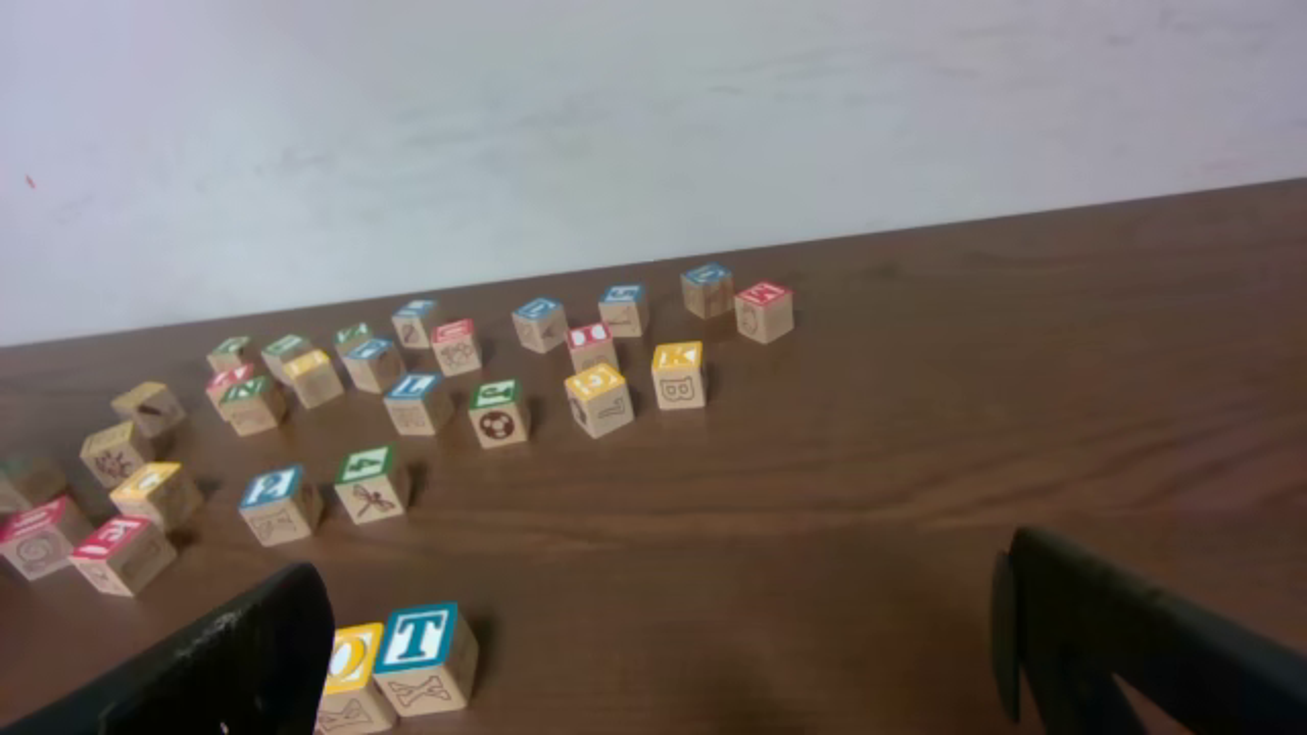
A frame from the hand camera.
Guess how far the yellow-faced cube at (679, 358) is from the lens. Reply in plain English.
I'd say 41.3 centimetres.
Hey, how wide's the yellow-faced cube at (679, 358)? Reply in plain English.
3.1 centimetres
